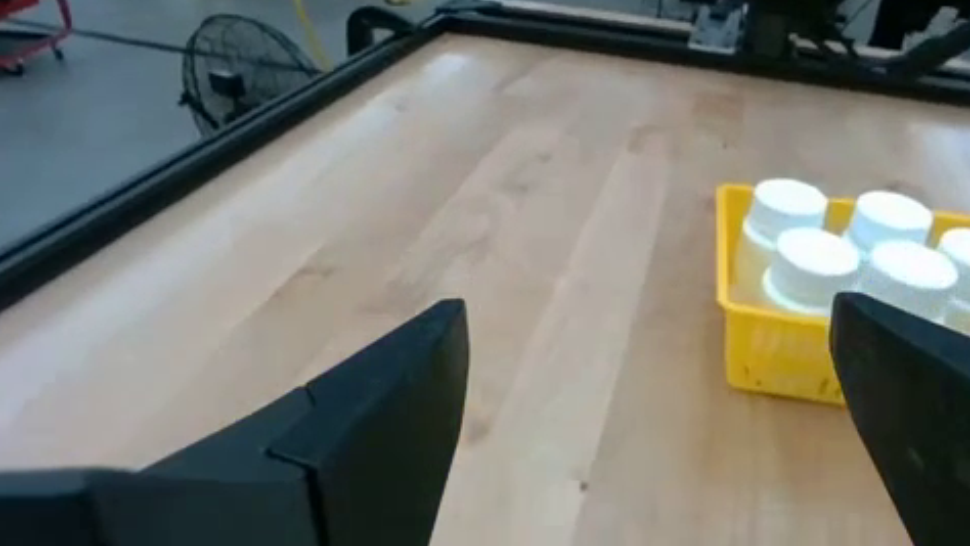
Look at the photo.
> With depth held fixed, what translation aligns the gripper with the yellow basket at pixel (776,340)?
A. 7.4 centimetres right, 10.2 centimetres down B. 7.4 centimetres right, 10.2 centimetres up C. 7.4 centimetres left, 10.2 centimetres up D. 7.4 centimetres left, 10.2 centimetres down
A
> How far ahead of the fingertips is the yellow basket at pixel (776,340), measured along the gripper's pointing direction?
A. 28.7 centimetres B. 15.7 centimetres C. 8.6 centimetres
B
